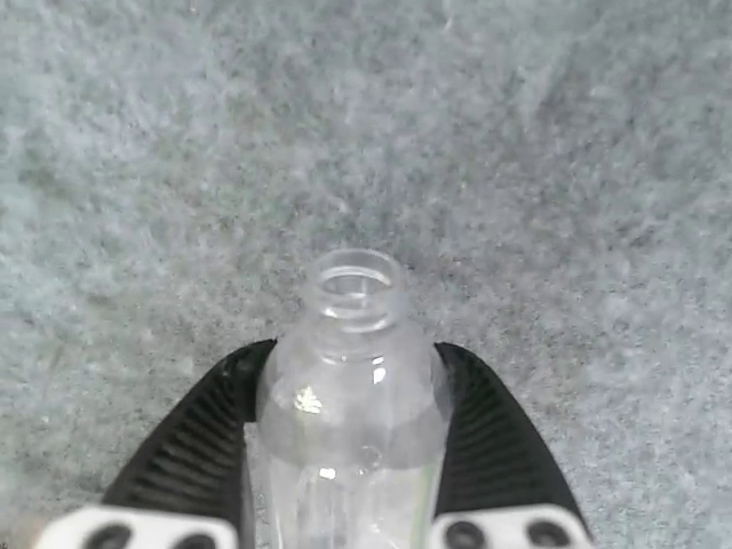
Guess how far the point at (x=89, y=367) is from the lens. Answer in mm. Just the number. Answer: 160
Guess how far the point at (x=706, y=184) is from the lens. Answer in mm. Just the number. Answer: 148
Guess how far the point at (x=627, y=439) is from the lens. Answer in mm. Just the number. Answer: 177
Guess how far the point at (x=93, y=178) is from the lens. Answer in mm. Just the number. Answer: 142
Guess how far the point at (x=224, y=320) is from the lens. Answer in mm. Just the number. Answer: 155
